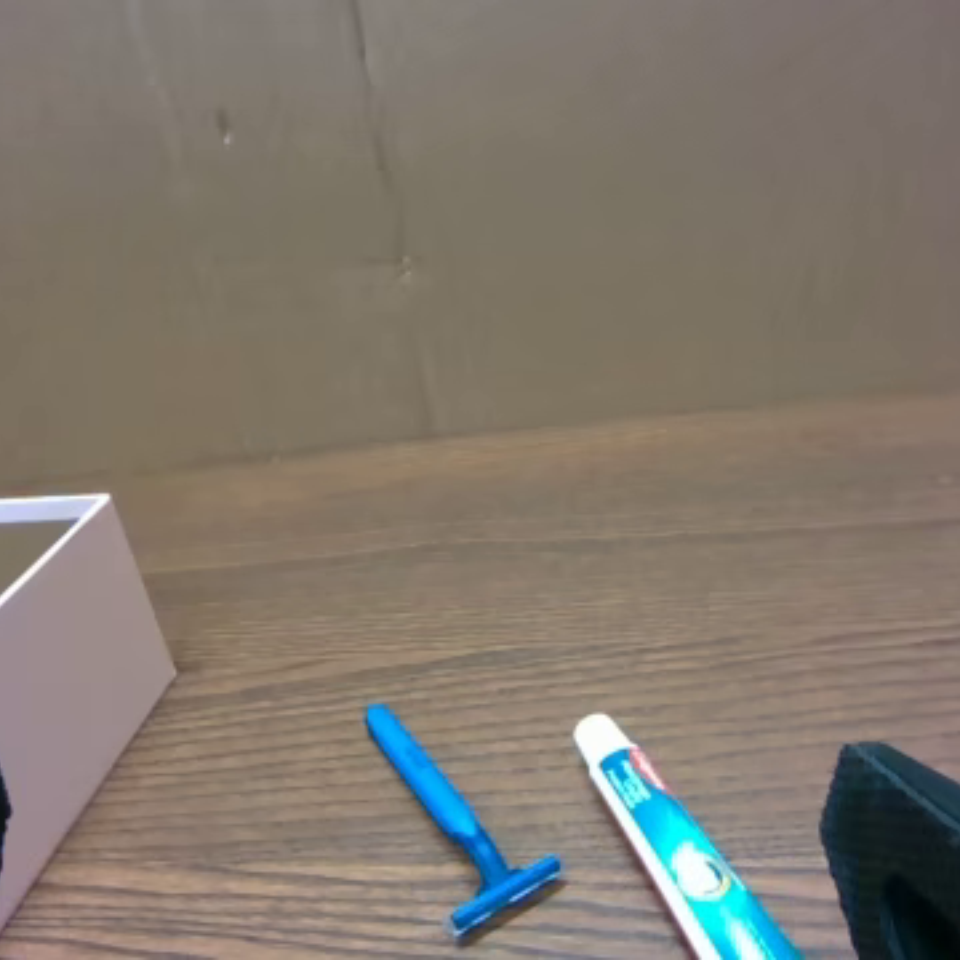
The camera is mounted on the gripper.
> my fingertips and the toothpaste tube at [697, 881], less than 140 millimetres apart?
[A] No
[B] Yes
[A]
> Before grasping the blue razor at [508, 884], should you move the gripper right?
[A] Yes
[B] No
[A]
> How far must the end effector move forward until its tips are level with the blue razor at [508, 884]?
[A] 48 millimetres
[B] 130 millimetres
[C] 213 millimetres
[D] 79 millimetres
[B]
